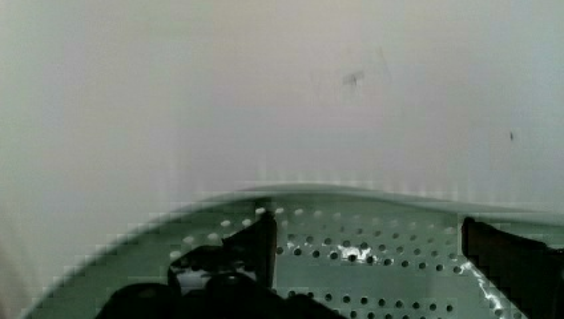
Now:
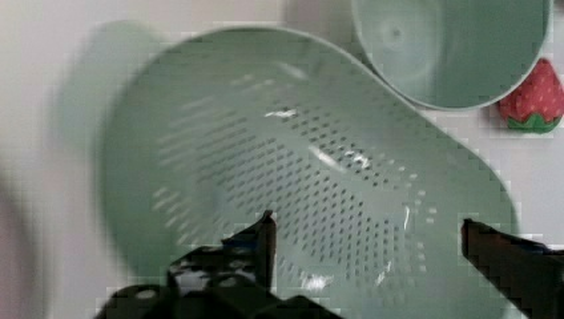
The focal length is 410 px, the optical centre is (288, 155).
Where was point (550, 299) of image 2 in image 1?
on the gripper
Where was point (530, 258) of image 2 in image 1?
on the gripper
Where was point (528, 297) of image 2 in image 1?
on the gripper
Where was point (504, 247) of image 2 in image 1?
on the gripper
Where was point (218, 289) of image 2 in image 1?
on the gripper
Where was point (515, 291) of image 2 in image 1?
on the gripper
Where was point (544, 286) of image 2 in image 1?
on the gripper
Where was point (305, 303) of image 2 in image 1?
on the gripper
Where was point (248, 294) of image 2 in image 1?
on the gripper
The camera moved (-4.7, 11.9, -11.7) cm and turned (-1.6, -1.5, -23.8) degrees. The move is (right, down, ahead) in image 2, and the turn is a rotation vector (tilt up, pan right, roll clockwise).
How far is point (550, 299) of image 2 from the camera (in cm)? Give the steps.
Match in image 1: it moves with the camera, so can't triangulate
Estimated depth: about 11.7 cm
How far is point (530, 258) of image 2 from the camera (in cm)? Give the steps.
Match in image 1: it moves with the camera, so can't triangulate
Estimated depth: about 12.8 cm
